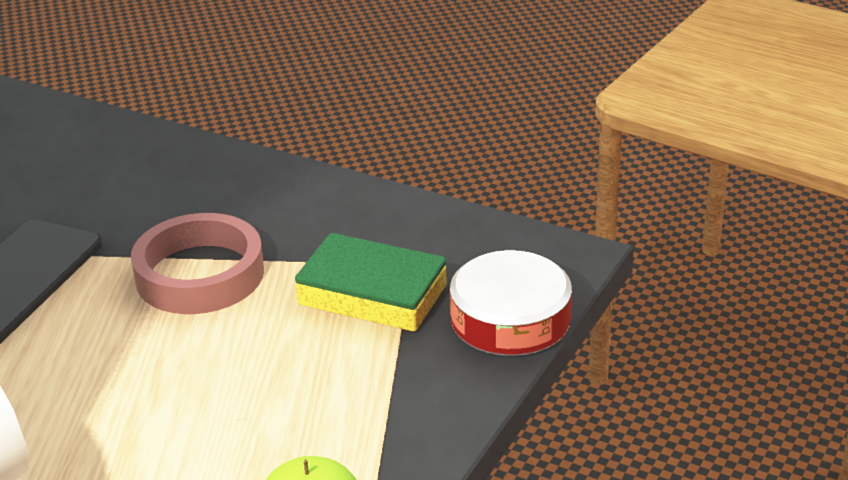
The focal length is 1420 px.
The camera's distance to the sponge located at (x=371, y=281) comes out to 1013mm.
The point at (x=322, y=250) sits 1046mm from the camera.
The can located at (x=510, y=303) and the sponge located at (x=371, y=281) are 105mm apart.
The can located at (x=510, y=303) is at a depth of 975mm.
Of the point at (x=476, y=139) and the point at (x=434, y=379), the more distant from the viewpoint is the point at (x=476, y=139).
The point at (x=34, y=251) has a depth from the camera of 1087mm.
The picture puts the point at (x=15, y=286) at a depth of 1051mm.
